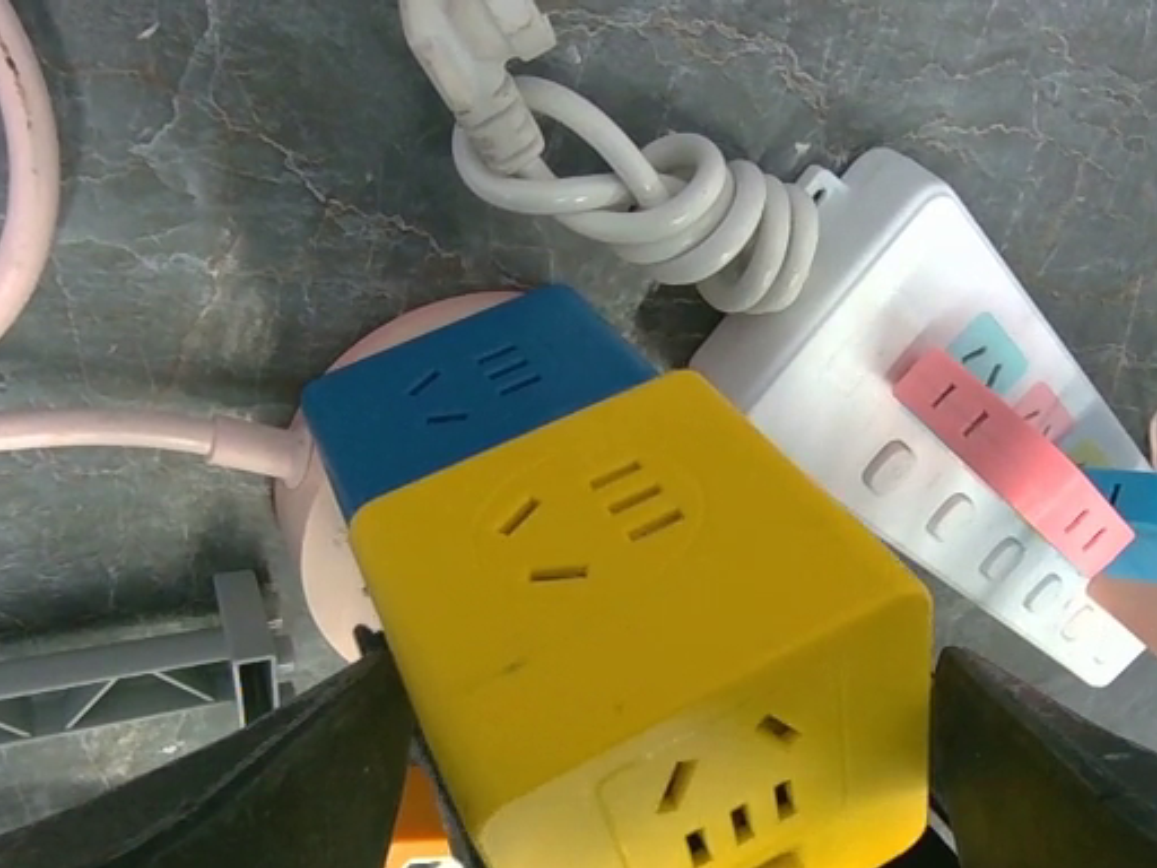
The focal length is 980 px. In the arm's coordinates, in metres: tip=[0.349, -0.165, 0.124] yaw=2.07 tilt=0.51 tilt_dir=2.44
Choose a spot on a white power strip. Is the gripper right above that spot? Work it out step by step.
White power strip: at (914, 288)
Going straight down, the gripper lands at: (438, 344)
Gap right in the picture ~ 0.112 m
Gap up in the picture ~ 0.003 m
Picture right, in the arm's axes = (cos(yaw), sin(yaw)) = (cos(2.07), sin(2.07)) = (-0.479, 0.878)
Picture up, in the arm's axes = (-sin(yaw), cos(yaw)) = (-0.878, -0.479)
Move = gap right * picture right + gap up * picture up = 0.112 * (-0.479, 0.878) + 0.003 * (-0.878, -0.479) = (-0.056, 0.097) m
New position = tip + move = (0.349, -0.165) + (-0.056, 0.097) = (0.293, -0.068) m
Length of the move = sqrt((-0.056)**2 + 0.097**2) = 0.112 m
Lined up (within 0.02 m)? 0.112 >= 0.02, so no
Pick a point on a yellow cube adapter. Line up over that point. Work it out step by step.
Yellow cube adapter: at (660, 622)
Going straight down, the gripper lands at: (438, 344)
Gap right in the picture ~ -0.009 m (measured parallel to the ground, though from here the point appears right of the landing spot)
Gap up in the picture ~ 0.029 m (measured parallel to the ground, though from here the point appears below the landing spot)
Picture right, in the arm's axes = (cos(yaw), sin(yaw)) = (cos(2.07), sin(2.07)) = (-0.479, 0.878)
Picture up, in the arm's axes = (-sin(yaw), cos(yaw)) = (-0.878, -0.479)
Move = gap right * picture right + gap up * picture up = -0.009 * (-0.479, 0.878) + 0.029 * (-0.878, -0.479) = (-0.021, -0.022) m
New position = tip + move = (0.349, -0.165) + (-0.021, -0.022) = (0.328, -0.187) m
Length of the move = sqrt((-0.021)**2 + (-0.022)**2) = 0.030 m
Lined up already (within 0.02 m)? 0.030 >= 0.02, so no
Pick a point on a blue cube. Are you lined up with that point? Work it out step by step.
Blue cube: at (514, 367)
Going straight down, the gripper lands at: (438, 344)
Gap right in the picture ~ 0.002 m
Gap up in the picture ~ 0.020 m (measured parallel to the ground, though from here the point appears below the landing spot)
Picture right, in the arm's axes = (cos(yaw), sin(yaw)) = (cos(2.07), sin(2.07)) = (-0.479, 0.878)
Picture up, in the arm's axes = (-sin(yaw), cos(yaw)) = (-0.878, -0.479)
Move = gap right * picture right + gap up * picture up = 0.002 * (-0.479, 0.878) + 0.020 * (-0.878, -0.479) = (-0.019, -0.008) m
New position = tip + move = (0.349, -0.165) + (-0.019, -0.008) = (0.330, -0.173) m
Length of the move = sqrt((-0.019)**2 + (-0.008)**2) = 0.021 m
Lined up (within 0.02 m)? 0.021 >= 0.02, so no
